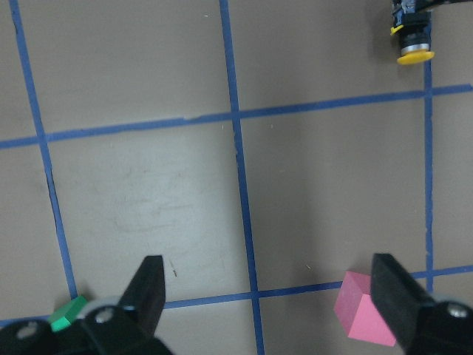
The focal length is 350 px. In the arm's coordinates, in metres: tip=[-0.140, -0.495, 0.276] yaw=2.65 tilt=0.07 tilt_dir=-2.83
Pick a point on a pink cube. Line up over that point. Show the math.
Pink cube: pixel (362, 322)
Spot straight below the gripper: (246, 171)
Gap right in the picture ≈ 0.133 m
Gap up in the picture ≈ -0.174 m
Picture right, in the arm's axes = (cos(yaw), sin(yaw)) = (cos(2.65), sin(2.65)) = (-0.882, 0.472)
Picture up, in the arm's axes = (-sin(yaw), cos(yaw)) = (-0.472, -0.882)
Move = gap right · picture right + gap up · picture up = 0.133 · (-0.882, 0.472) + (-0.174) · (-0.472, -0.882) = (-0.035, 0.216) m
Target = tip + move = (-0.140, -0.495) + (-0.035, 0.216) = (-0.175, -0.279) m
Length of the move = √((-0.035)² + 0.216²) = 0.219 m
Lined up already (within 0.02 m)? 0.219 ≥ 0.02, so no
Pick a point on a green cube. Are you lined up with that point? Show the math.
Green cube: pixel (64, 316)
Spot straight below the gripper: (246, 171)
Gap right in the picture ≈ -0.224 m
Gap up in the picture ≈ -0.164 m
Picture right, in the arm's axes = (cos(yaw), sin(yaw)) = (cos(2.65), sin(2.65)) = (-0.882, 0.472)
Picture up, in the arm's axes = (-sin(yaw), cos(yaw)) = (-0.472, -0.882)
Move = gap right · picture right + gap up · picture up = -0.224 · (-0.882, 0.472) + (-0.164) · (-0.472, -0.882) = (0.275, 0.039) m
Target = tip + move = (-0.140, -0.495) + (0.275, 0.039) = (0.135, -0.456) m
Length of the move = √(0.275² + 0.039²) = 0.278 m
Lined up (within 0.02 m)? 0.278 ≥ 0.02, so no
